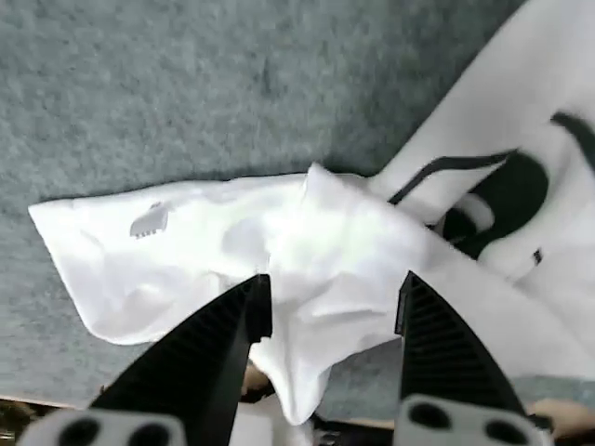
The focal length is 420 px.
Input: Could you check if the surface at x=125, y=396 is closer to the camera than 4.2 centimetres? (Y/N)
Output: N.
Input: Which is further into the scene, the surface at x=571, y=116 or the surface at x=32, y=230?
Output: The surface at x=32, y=230.
Input: Tell me if the surface at x=552, y=390 is nearer to the camera than 16 centimetres. (Y/N)
Output: N.
Input: What depth does the camera see the surface at x=558, y=272 at? Give it in centimetres. Roughly is fine. Don't use digits.
Output: Eighteen centimetres.
Input: What's the range from the camera to the surface at x=322, y=425? Give it in centimetres. Roughly is fine. Don't use digits.
Output: Thirty-one centimetres.
Input: The surface at x=156, y=330 is how far from the camera? Give it in centimetres. Roughly is fine. Don't use digits.
Output: Twenty-two centimetres.
